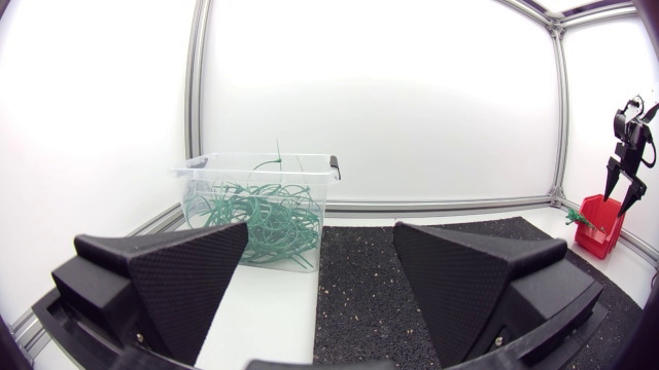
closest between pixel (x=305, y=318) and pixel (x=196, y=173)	pixel (x=305, y=318)
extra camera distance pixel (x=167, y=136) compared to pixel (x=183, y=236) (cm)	42.9
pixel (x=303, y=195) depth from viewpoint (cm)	32.3
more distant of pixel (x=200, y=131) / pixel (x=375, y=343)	pixel (x=200, y=131)
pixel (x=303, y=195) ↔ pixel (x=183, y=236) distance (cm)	26.2
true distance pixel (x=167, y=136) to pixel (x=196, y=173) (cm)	27.2
